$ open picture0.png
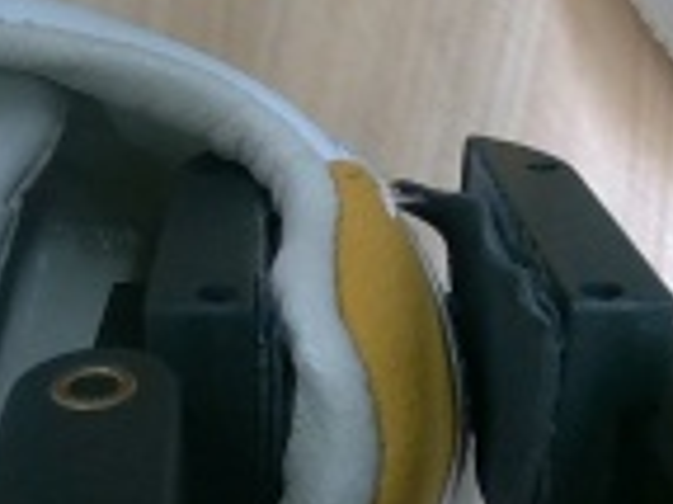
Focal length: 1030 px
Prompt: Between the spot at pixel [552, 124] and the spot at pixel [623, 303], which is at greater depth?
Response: the spot at pixel [552, 124]

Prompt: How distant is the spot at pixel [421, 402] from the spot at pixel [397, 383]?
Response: approx. 0.3 cm

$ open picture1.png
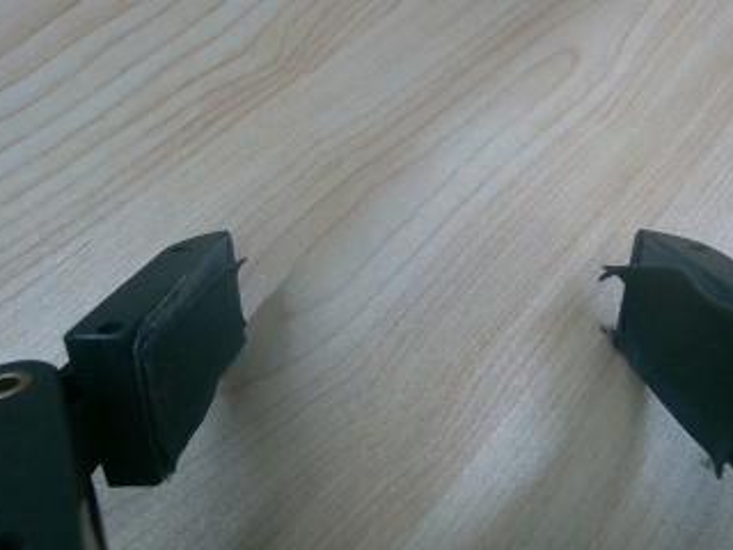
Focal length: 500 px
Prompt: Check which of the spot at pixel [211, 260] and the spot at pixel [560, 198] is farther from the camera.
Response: the spot at pixel [560, 198]

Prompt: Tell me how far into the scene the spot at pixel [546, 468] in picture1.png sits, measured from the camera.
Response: approx. 9.3 cm

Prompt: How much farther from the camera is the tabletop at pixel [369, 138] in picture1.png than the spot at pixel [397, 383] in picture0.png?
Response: 3.2 cm

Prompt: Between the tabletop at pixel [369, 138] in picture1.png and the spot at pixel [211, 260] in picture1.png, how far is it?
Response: approx. 5.8 cm

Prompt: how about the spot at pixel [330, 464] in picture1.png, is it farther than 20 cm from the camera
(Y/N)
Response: N

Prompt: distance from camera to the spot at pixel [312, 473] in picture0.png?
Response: approx. 8.8 cm

